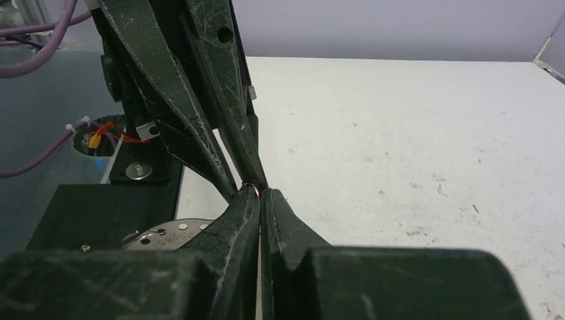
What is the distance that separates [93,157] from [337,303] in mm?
447

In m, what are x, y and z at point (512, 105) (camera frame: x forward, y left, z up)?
(0.591, -0.403, 0.096)

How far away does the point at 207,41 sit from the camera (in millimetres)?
155

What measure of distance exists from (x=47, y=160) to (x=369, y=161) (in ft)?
1.361

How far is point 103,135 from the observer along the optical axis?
0.414 metres

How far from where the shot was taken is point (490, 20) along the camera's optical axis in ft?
2.313

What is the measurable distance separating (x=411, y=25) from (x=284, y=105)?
1.199ft

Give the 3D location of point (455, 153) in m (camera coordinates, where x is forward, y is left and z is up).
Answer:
(0.477, -0.244, 0.010)

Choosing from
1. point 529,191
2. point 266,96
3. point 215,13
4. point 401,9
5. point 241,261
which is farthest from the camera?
point 401,9

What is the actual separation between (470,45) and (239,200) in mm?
796

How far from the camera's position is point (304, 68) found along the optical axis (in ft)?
2.092

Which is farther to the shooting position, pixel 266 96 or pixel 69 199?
pixel 266 96

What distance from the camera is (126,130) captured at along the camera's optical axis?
17.02 inches

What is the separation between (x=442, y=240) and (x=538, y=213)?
0.140 m

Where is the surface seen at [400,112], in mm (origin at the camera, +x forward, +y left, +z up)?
(546, -192, 78)

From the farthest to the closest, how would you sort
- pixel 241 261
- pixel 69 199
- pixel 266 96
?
pixel 266 96
pixel 69 199
pixel 241 261

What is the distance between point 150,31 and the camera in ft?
0.483

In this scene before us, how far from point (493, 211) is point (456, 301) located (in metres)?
0.436

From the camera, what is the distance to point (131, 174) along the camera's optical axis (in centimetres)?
38.2

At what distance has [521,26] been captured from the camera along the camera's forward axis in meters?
0.721

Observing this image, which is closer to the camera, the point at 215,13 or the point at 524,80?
the point at 215,13

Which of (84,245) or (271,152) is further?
(271,152)

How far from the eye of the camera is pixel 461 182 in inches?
16.97
